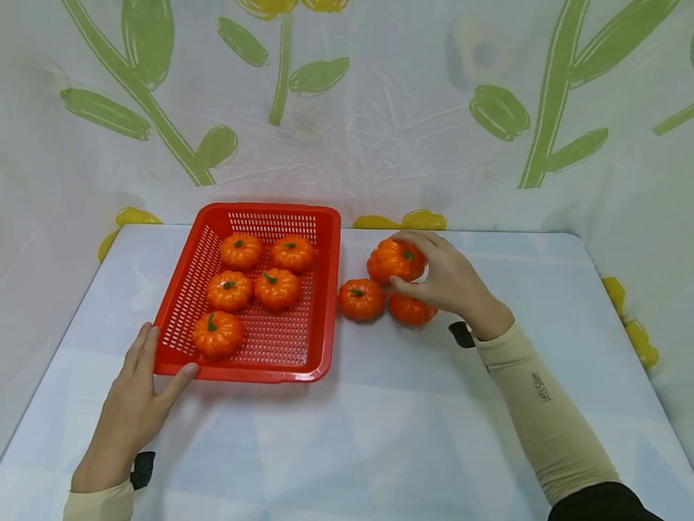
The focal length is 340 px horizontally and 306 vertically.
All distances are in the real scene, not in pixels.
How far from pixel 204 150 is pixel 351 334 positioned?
1.438 feet

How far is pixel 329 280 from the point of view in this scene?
547mm

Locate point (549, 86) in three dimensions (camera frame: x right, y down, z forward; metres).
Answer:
(0.290, -0.278, 0.497)

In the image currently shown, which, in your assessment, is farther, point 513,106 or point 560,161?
point 560,161

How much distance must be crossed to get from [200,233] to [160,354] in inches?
9.40

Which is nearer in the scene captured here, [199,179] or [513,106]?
[513,106]

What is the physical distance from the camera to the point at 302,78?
481mm

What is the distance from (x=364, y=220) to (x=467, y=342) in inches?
13.63

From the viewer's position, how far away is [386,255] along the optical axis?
1.649 feet

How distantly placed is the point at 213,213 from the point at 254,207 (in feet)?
0.253

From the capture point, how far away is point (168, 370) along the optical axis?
0.460 metres

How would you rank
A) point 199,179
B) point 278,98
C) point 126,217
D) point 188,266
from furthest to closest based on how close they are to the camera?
point 126,217, point 199,179, point 188,266, point 278,98

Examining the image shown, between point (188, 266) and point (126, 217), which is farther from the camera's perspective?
point (126, 217)

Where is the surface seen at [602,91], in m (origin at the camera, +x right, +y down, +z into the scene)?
(0.369, -0.272, 0.505)

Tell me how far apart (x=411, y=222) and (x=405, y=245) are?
0.733 feet

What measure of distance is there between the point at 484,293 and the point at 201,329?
0.427 meters

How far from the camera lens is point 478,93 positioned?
509 mm

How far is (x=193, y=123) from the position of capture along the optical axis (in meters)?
0.536

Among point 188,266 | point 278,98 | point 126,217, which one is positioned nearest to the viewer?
point 278,98

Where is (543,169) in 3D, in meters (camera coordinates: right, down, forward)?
(0.352, -0.180, 0.621)

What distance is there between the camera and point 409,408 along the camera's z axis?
0.529 meters

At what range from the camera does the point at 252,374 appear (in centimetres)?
46.2

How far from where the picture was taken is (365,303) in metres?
0.581
